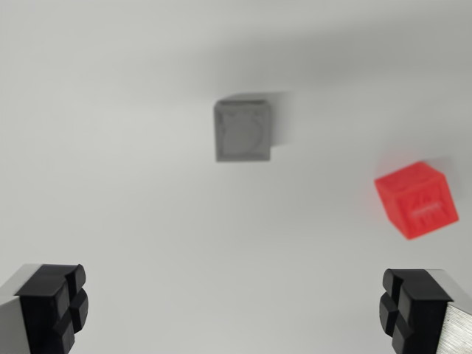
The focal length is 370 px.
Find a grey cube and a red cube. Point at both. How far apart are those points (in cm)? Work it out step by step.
Grey cube: pixel (243, 125), depth ≈ 35.5 cm
Red cube: pixel (415, 195), depth ≈ 37.3 cm
Offset across the image ≈ 18.3 cm
Depth offset = 37.3 - 35.5 = 1.8 cm
Distance = sqrt(offset across the image^2 + depth offset^2) = sqrt(18.3^2 + 1.8^2) = 18.4 cm
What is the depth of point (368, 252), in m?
0.450
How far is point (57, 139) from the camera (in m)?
0.416
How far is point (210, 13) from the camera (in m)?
0.377
